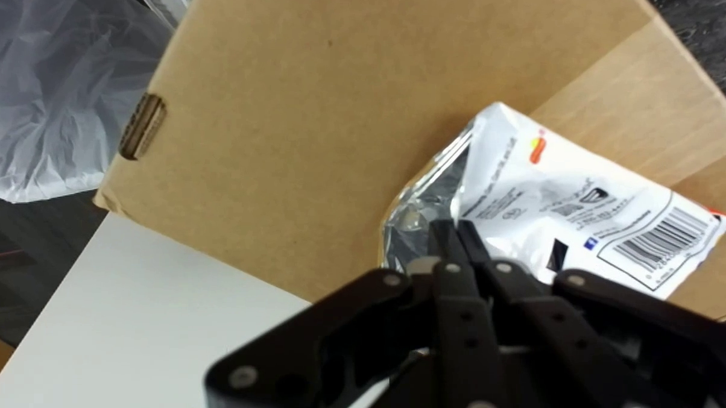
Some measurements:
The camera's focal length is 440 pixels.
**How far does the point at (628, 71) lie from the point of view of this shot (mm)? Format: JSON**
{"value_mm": 155}

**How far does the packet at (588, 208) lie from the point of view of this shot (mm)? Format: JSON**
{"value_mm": 172}

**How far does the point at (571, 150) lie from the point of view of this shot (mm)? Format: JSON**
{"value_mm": 161}

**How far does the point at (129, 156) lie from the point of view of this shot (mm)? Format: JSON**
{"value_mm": 196}

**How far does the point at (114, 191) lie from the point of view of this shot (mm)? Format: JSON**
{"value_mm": 210}

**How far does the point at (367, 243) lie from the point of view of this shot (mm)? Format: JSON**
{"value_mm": 227}

